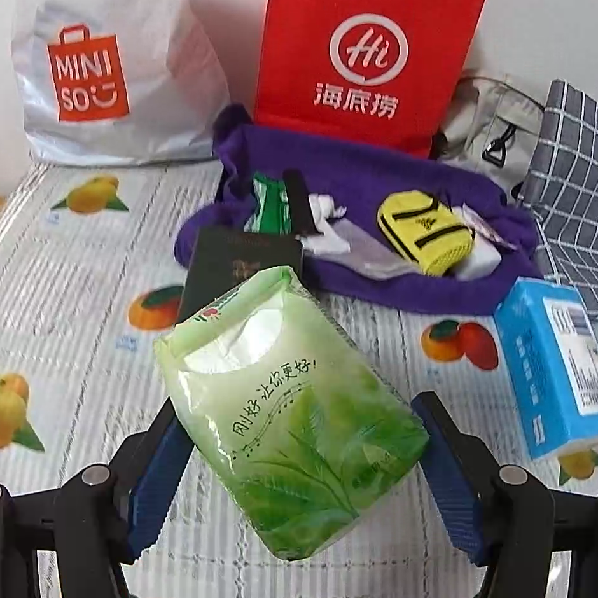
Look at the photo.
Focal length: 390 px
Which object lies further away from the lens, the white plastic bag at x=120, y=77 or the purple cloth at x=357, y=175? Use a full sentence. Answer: Between the purple cloth at x=357, y=175 and the white plastic bag at x=120, y=77, the one that lies farther from the camera is the purple cloth.
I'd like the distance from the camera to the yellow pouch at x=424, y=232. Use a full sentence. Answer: The distance from the camera to the yellow pouch at x=424, y=232 is 35 cm.
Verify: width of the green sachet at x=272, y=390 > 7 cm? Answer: no
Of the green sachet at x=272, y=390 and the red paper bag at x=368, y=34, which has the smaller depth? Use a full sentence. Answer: In the depth comparison of the green sachet at x=272, y=390 and the red paper bag at x=368, y=34, the closer one is the green sachet.
